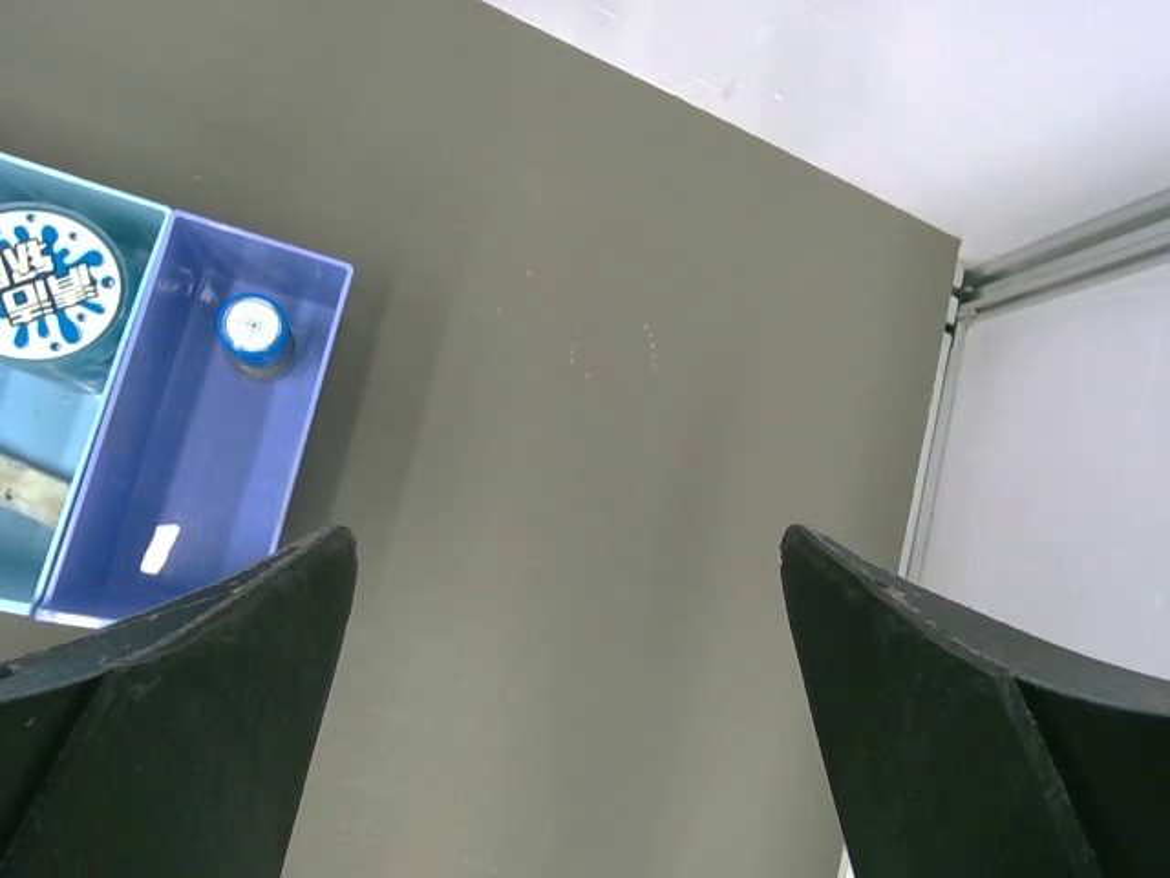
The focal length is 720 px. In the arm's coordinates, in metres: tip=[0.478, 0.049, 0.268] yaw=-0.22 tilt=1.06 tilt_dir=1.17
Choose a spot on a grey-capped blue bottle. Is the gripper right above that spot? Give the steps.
Grey-capped blue bottle: pixel (251, 328)
Going straight down, the gripper lands at: (428, 553)
Offset right in the picture ≈ -0.086 m
Offset up in the picture ≈ 0.092 m
Picture right, in the arm's axes = (cos(yaw), sin(yaw)) = (cos(-0.22), sin(-0.22)) = (0.976, -0.218)
Picture up, in the arm's axes = (-sin(yaw), cos(yaw)) = (0.218, 0.976)
Move = offset right × picture right + offset up × picture up = -0.086 × (0.976, -0.218) + 0.092 × (0.218, 0.976) = (-0.064, 0.109) m
Goal = tip + move = (0.478, 0.049) + (-0.064, 0.109) = (0.414, 0.158) m
Length of the move = √((-0.064)² + 0.109²) = 0.126 m
Lined up (within 0.02 m)? 0.126 ≥ 0.02, so no
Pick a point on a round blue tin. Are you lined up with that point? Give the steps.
Round blue tin: pixel (44, 273)
Going straight down, the gripper lands at: (428, 553)
Offset right in the picture ≈ -0.160 m
Offset up in the picture ≈ 0.105 m
Picture right, in the arm's axes = (cos(yaw), sin(yaw)) = (cos(-0.22), sin(-0.22)) = (0.976, -0.218)
Picture up, in the arm's axes = (-sin(yaw), cos(yaw)) = (0.218, 0.976)
Move = offset right × picture right + offset up × picture up = -0.160 × (0.976, -0.218) + 0.105 × (0.218, 0.976) = (-0.133, 0.137) m
Goal = tip + move = (0.478, 0.049) + (-0.133, 0.137) = (0.345, 0.186) m
Length of the move = √((-0.133)² + 0.137²) = 0.191 m
Lined up (within 0.02 m)? 0.191 ≥ 0.02, so no
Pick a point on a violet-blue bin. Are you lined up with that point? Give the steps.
Violet-blue bin: pixel (110, 529)
Going straight down, the gripper lands at: (428, 553)
Offset right in the picture ≈ -0.143 m
Offset up in the picture ≈ 0.009 m
Picture right, in the arm's axes = (cos(yaw), sin(yaw)) = (cos(-0.22), sin(-0.22)) = (0.976, -0.218)
Picture up, in the arm's axes = (-sin(yaw), cos(yaw)) = (0.218, 0.976)
Move = offset right × picture right + offset up × picture up = -0.143 × (0.976, -0.218) + 0.009 × (0.218, 0.976) = (-0.138, 0.040) m
Goal = tip + move = (0.478, 0.049) + (-0.138, 0.040) = (0.340, 0.089) m
Length of the move = √((-0.138)² + 0.040²) = 0.144 m
Lined up (within 0.02 m)? 0.144 ≥ 0.02, so no
